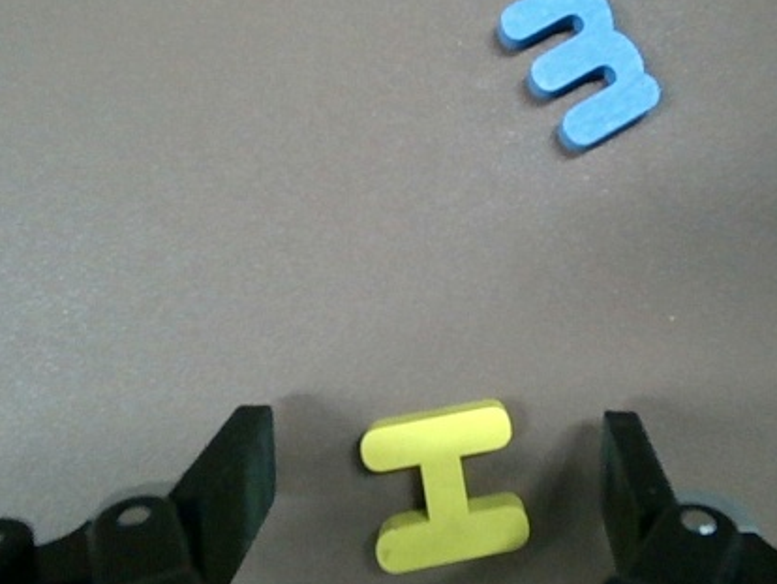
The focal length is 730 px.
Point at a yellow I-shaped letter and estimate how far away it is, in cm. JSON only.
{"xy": [462, 528], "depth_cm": 14.8}
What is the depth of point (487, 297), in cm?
16.3
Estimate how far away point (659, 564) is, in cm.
10.1
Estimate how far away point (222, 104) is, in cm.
16.6
